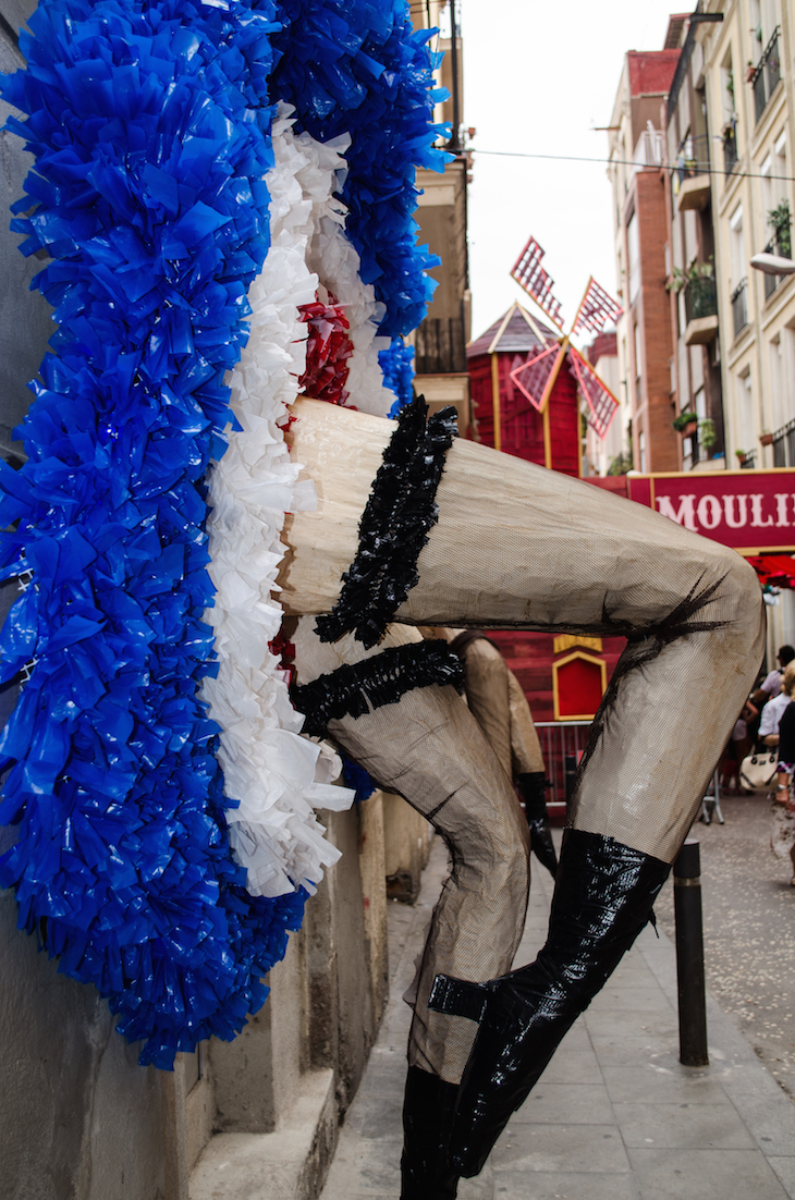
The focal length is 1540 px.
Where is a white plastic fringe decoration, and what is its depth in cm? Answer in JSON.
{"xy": [257, 550], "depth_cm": 335.6}
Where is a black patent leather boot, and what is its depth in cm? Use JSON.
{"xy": [546, 986], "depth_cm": 355.0}
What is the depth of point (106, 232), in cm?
323.3
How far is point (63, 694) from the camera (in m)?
3.164
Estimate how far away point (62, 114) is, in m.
3.223
